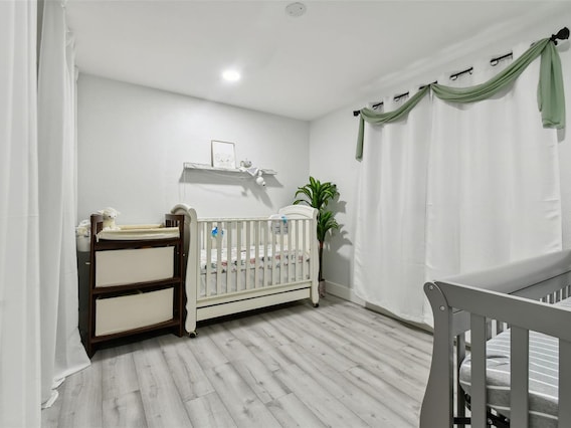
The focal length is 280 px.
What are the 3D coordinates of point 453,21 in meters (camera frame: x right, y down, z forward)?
(1.11, -1.26, 1.84)

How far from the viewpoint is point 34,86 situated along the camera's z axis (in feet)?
3.42

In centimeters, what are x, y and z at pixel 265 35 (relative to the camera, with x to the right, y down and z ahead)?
(-14, -126, 200)

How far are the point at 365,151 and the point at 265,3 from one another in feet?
5.49

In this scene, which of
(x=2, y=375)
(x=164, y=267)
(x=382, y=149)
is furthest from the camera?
(x=382, y=149)

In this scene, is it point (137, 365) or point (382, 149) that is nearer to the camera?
point (137, 365)

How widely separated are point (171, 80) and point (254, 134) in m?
1.12

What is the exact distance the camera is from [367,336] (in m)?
2.35

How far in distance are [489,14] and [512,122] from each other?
698 mm

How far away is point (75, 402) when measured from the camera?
5.01ft

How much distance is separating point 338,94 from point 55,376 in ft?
10.7

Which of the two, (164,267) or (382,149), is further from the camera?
(382,149)

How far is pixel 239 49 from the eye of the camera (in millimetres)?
2167

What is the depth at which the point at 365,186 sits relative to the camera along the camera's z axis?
292cm

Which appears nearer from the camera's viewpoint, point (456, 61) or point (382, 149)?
point (456, 61)

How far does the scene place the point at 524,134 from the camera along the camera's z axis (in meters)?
1.84

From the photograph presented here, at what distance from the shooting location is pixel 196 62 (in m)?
2.36

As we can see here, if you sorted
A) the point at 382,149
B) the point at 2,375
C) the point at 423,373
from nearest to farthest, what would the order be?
the point at 2,375, the point at 423,373, the point at 382,149

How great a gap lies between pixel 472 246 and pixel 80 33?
3.20 meters

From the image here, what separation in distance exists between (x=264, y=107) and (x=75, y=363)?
2.98m

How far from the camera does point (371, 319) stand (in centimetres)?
270

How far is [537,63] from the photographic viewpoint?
178 cm

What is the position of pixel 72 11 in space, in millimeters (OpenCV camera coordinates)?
(-1326, -1263, 1771)
